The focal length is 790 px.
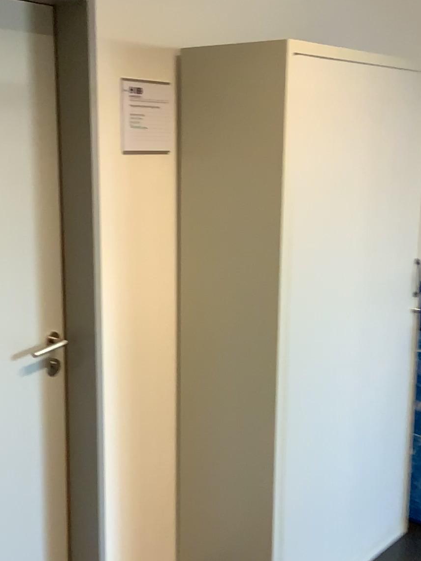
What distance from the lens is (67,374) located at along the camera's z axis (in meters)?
2.43

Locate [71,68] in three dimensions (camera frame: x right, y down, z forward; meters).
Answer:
(-0.40, -0.61, 2.25)

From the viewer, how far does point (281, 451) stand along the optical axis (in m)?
2.45

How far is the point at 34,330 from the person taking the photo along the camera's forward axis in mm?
2339

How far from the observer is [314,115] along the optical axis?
239cm

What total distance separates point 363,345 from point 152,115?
3.65ft

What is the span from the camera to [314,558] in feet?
8.87

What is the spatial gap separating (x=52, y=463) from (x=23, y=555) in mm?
292

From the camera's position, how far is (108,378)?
241cm

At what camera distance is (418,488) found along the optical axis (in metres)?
3.25

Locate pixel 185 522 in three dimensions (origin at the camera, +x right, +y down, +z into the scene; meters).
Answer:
(-0.09, 0.85, 2.74)

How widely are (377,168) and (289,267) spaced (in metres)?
0.64

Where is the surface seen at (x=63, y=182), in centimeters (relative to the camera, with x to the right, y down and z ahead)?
(-44, -29, 233)

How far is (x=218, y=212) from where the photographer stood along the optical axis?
245 cm

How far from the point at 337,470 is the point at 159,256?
985 millimetres

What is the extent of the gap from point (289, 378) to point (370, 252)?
64 cm

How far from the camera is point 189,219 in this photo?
2538 mm
